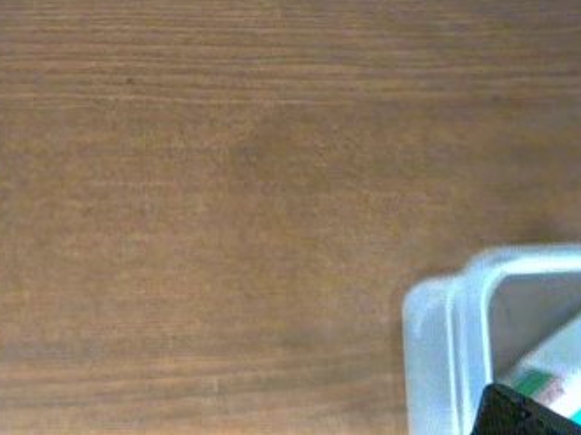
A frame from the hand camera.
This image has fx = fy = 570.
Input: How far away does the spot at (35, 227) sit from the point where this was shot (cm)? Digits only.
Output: 29.3
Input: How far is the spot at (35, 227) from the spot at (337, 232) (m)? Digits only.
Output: 0.165
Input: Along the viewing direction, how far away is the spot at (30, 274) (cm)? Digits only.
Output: 28.9
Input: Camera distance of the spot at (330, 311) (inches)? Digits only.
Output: 12.4
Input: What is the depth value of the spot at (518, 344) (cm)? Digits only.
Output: 32.8
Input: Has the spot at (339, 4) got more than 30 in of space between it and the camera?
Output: no
